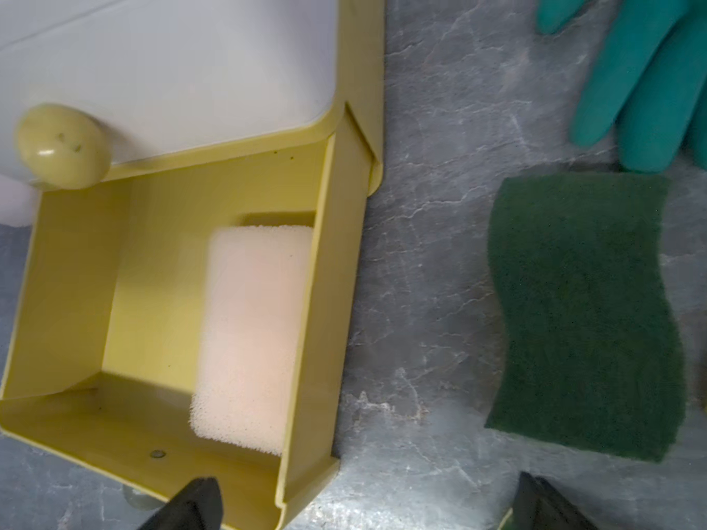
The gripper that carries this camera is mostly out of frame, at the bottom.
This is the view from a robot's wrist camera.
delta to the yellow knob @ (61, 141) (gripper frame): left: 10.9 cm, then up: 8.1 cm, then forward: 7.2 cm
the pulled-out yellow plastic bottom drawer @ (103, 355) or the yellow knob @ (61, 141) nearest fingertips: yellow knob
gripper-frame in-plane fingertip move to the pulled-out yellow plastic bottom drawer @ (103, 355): left: 19.4 cm, then down: 6.0 cm
